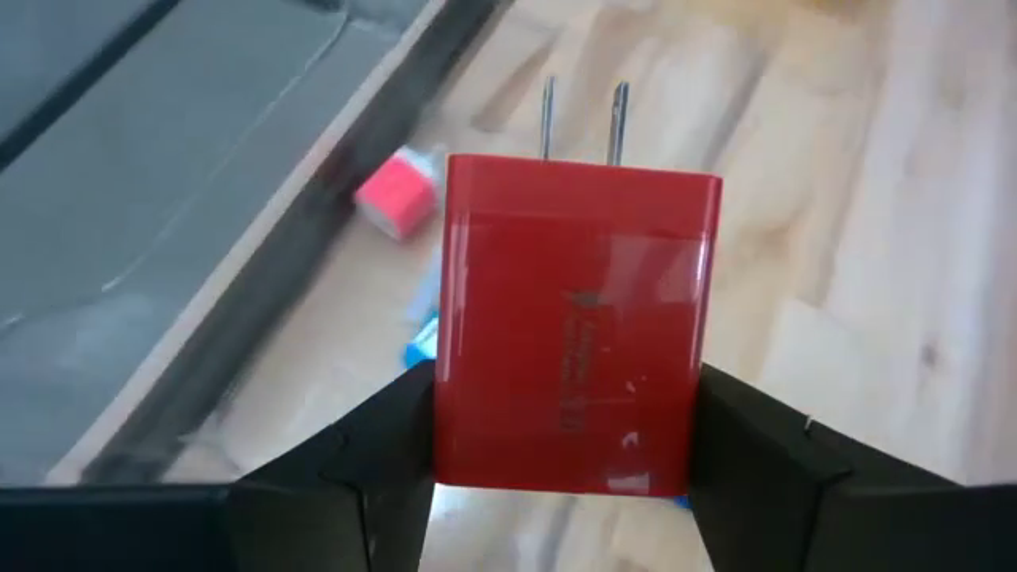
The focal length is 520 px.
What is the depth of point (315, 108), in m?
0.30
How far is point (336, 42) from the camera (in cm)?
31.8
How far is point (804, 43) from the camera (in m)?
0.33
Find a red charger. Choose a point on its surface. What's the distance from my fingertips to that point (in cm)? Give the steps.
Where the fingertips would meet: at (559, 381), depth ≈ 11.0 cm
Red charger: at (576, 318), depth ≈ 8.3 cm
Ahead = object depth - fingertip depth = 8.3 - 11.0 = -2.7 cm
Right of the fingertips ≈ 0.0 cm
Down from the fingertips ≈ -1.5 cm
Total distance = √(ahead² + right² + down²) = √((-2.7)² + 0.0² + (-1.5)²) = 3.1 cm
